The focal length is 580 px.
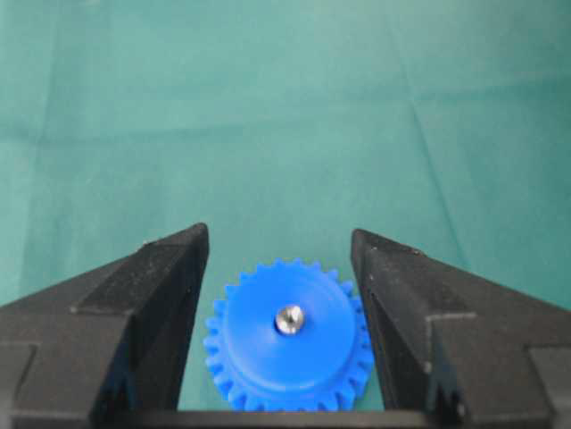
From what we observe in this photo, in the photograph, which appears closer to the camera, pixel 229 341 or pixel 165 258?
pixel 165 258

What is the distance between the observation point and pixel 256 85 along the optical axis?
0.39 metres

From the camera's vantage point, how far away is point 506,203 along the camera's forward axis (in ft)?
1.09

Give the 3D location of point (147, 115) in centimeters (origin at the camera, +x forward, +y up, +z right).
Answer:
(37.9, 7.0, -8.8)

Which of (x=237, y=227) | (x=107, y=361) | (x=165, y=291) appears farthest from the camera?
(x=237, y=227)

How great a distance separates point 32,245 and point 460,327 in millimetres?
292

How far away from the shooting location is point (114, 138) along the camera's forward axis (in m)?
0.37

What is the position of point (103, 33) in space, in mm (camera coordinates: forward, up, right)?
(423, 138, -130)

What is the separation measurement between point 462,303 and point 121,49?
1.221ft

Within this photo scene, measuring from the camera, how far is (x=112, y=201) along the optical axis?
0.34 m

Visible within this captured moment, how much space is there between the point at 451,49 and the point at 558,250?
164mm

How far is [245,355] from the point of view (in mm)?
247

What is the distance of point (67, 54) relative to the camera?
41.2 centimetres

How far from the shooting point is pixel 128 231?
333mm

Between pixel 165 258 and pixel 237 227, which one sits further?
pixel 237 227

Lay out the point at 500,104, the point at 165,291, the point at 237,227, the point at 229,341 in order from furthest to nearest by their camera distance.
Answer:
the point at 500,104
the point at 237,227
the point at 229,341
the point at 165,291

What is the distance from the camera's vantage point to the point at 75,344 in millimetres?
84

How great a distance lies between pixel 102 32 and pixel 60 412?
39.7 cm

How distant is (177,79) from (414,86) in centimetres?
15.9

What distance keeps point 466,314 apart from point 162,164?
0.29 meters

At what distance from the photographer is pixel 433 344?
0.09 m

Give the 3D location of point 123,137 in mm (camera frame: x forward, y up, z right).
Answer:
(370, 55, -101)
